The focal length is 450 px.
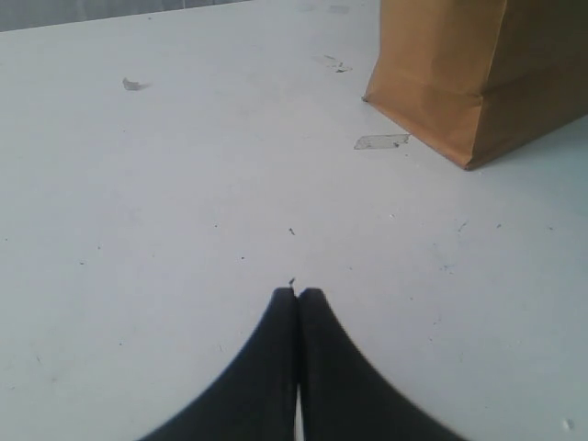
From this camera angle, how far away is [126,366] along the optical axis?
241 mm

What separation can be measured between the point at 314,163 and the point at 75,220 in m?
0.187

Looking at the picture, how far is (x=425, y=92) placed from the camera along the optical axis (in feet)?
1.223

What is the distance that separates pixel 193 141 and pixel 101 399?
0.236m

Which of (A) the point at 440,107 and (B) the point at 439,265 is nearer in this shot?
(B) the point at 439,265

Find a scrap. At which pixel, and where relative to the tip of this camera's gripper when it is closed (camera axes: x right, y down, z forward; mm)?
(381, 141), offset (77, -84, 281)

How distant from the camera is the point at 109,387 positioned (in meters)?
0.232

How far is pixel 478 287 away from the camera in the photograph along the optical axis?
0.913 feet

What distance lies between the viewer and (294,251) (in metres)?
0.303

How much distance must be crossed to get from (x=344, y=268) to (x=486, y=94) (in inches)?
6.40

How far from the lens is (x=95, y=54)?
0.555 meters

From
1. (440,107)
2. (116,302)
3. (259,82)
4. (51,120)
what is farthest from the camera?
(259,82)

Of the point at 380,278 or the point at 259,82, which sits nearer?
the point at 380,278

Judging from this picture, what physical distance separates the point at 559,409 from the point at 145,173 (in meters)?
0.318

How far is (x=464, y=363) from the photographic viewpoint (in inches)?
9.45

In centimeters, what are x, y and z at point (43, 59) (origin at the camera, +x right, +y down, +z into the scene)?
(-30.0, -17.0, 55.0)

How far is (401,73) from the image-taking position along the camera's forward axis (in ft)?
1.293

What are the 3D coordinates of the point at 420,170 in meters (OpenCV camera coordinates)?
(0.103, -0.024, 0.368)
